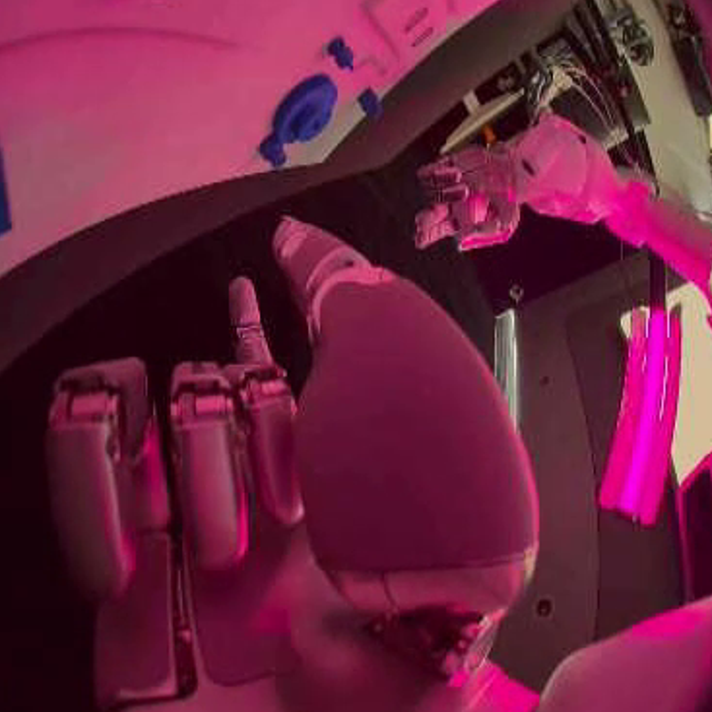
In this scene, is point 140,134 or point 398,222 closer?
point 140,134

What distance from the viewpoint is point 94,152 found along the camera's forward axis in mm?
71

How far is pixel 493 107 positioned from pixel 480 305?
4.502ft

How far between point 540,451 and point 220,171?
2.018 m

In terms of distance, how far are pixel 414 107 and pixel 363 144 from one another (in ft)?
0.358

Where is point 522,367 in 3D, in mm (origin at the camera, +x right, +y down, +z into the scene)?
(1445, 94, 2061)

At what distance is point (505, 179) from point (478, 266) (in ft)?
8.236

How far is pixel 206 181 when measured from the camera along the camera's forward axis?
0.586 feet

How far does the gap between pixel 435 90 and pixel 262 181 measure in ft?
1.105

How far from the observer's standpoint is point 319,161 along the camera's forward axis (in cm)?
33.6

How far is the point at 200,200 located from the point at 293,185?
0.201 m

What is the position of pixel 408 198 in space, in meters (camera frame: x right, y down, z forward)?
(0.378, -0.849, 1.668)

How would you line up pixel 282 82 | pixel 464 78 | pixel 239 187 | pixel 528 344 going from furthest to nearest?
1. pixel 528 344
2. pixel 464 78
3. pixel 239 187
4. pixel 282 82

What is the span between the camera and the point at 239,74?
4.26 inches

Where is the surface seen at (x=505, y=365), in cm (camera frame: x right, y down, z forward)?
(133.7, 8.0, 218.1)

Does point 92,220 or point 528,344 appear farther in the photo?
point 528,344

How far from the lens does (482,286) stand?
2.460m

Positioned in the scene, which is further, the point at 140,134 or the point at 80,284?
the point at 80,284

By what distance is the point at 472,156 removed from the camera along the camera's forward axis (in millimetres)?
292

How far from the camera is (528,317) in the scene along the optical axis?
2.381m

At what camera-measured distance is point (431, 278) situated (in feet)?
5.280

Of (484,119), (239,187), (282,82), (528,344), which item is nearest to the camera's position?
(282,82)

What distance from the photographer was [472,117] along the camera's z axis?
1.229 meters
